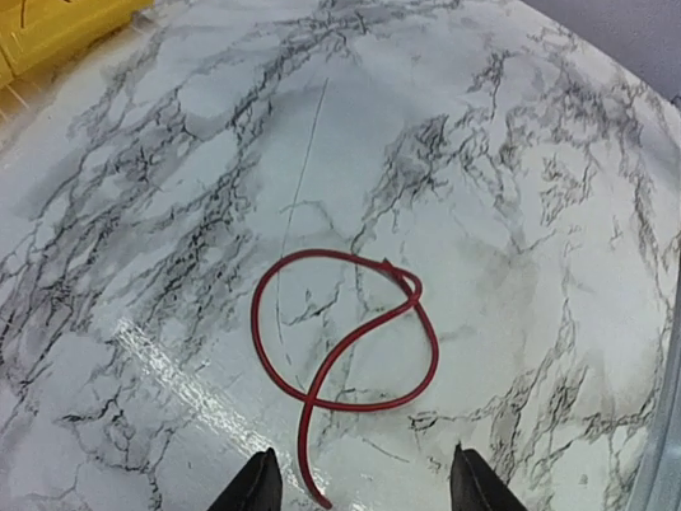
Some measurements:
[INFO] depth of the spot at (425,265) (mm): 219
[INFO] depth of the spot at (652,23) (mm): 385
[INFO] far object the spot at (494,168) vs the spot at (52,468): spot at (494,168)
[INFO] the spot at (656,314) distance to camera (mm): 229
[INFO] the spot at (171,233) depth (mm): 203
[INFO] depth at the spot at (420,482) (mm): 165
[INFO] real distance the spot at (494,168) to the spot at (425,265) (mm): 94
